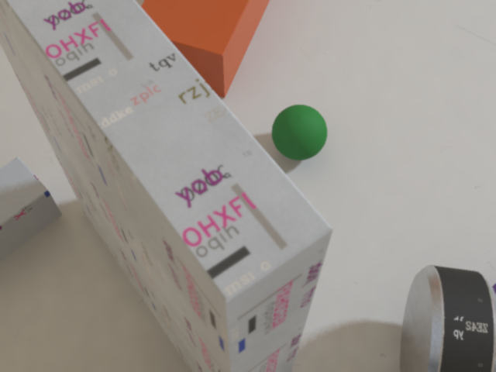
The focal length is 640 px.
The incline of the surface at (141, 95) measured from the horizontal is 0°.
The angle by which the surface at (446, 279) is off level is 35°.
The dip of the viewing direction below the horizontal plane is 61°.
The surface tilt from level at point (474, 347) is 16°.
